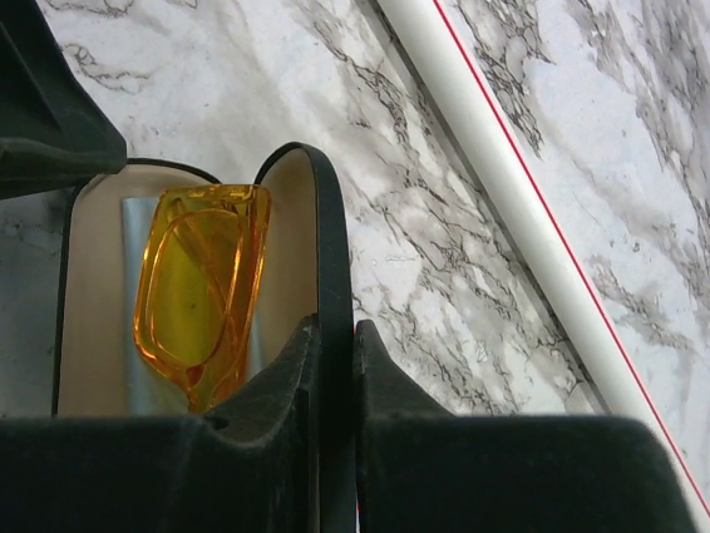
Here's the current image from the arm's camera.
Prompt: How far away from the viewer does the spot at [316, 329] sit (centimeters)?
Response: about 13.1 centimeters

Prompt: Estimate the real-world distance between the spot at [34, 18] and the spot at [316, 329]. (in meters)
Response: about 0.107 meters

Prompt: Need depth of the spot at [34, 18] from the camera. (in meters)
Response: about 0.125 meters

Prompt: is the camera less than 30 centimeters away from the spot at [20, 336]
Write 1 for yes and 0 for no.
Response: 1

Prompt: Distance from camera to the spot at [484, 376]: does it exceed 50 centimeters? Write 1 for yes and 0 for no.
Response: 0

